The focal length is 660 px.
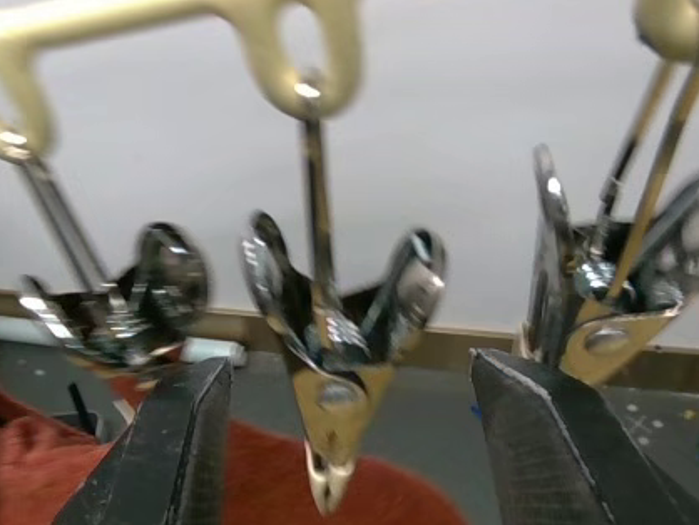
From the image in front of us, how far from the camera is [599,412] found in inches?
3.08

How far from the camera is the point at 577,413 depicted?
0.254 ft

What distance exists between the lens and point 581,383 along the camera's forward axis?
0.09 meters

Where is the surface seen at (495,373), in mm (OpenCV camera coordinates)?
(22, 17, 100)

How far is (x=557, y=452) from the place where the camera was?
75 millimetres

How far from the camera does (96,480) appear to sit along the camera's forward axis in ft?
0.22

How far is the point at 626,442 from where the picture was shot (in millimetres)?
73

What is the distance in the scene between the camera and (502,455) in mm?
96

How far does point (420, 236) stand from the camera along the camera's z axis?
11.9 cm

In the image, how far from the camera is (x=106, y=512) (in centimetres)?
6.3
